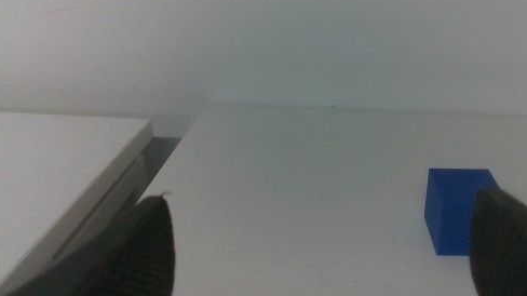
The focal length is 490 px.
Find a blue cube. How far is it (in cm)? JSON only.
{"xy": [455, 184], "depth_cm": 40.2}
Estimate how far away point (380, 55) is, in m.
0.62
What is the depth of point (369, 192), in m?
0.48
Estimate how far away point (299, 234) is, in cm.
41.7
